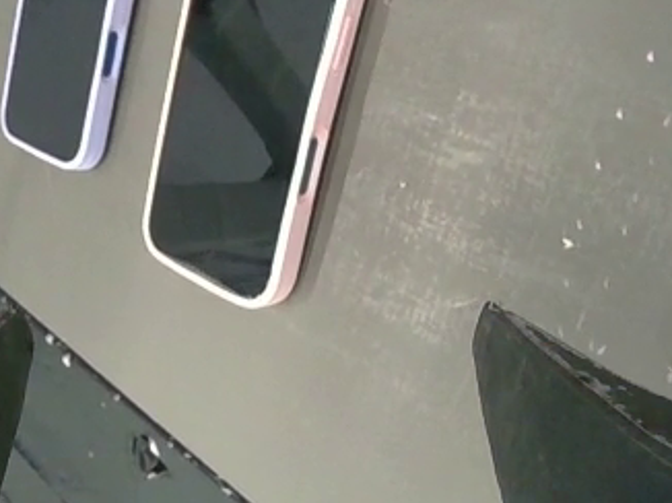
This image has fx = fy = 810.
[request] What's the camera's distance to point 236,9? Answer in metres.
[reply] 0.278
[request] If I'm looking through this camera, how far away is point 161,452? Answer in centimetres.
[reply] 32.5
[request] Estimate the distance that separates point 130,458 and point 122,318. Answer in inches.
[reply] 2.3
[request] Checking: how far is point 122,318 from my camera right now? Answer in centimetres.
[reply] 34.0
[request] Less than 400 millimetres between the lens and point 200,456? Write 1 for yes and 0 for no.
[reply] 1
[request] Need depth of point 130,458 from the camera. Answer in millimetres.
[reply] 336
